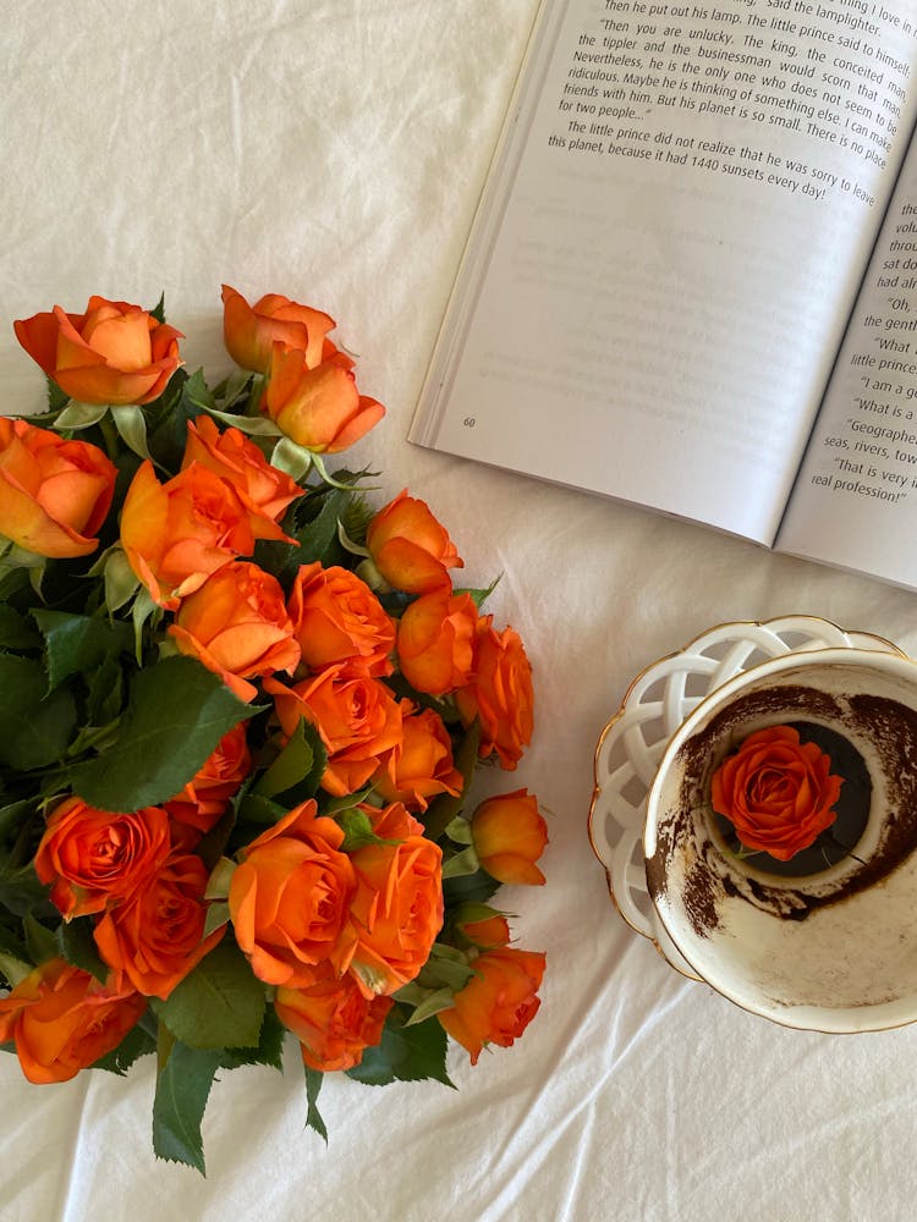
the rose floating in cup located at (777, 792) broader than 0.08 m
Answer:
No.
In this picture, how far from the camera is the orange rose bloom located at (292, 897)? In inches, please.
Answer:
13.8 in.
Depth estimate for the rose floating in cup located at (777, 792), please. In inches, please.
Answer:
17.2 in.
